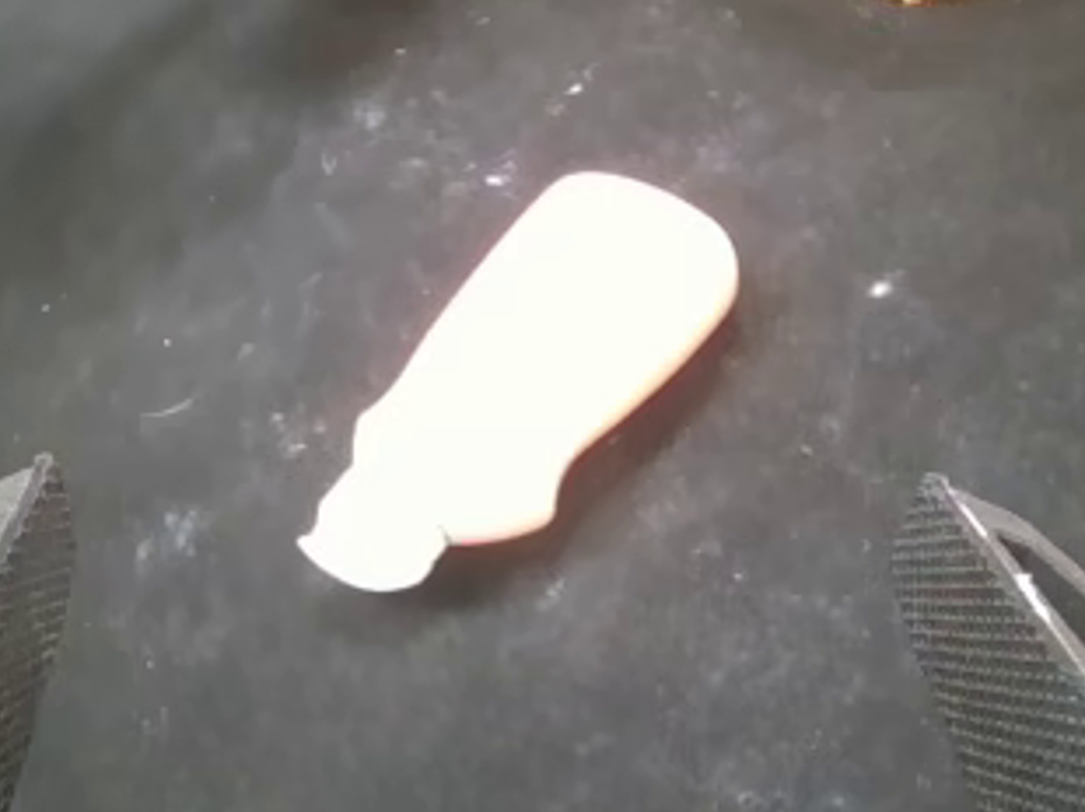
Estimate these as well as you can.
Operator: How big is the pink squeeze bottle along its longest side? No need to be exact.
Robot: 0.12 m
